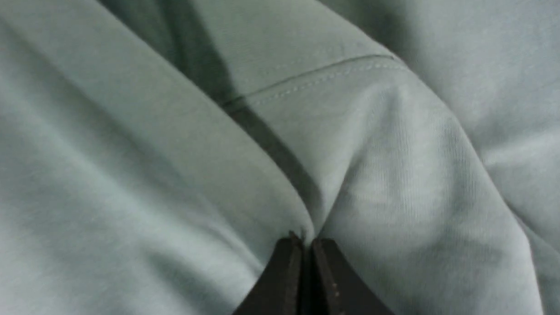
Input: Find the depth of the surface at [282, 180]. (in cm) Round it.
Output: 12 centimetres
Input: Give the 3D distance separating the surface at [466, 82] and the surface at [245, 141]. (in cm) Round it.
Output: 8 centimetres
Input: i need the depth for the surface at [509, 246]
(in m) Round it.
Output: 0.13 metres
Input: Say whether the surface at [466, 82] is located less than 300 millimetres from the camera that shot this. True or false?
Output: true
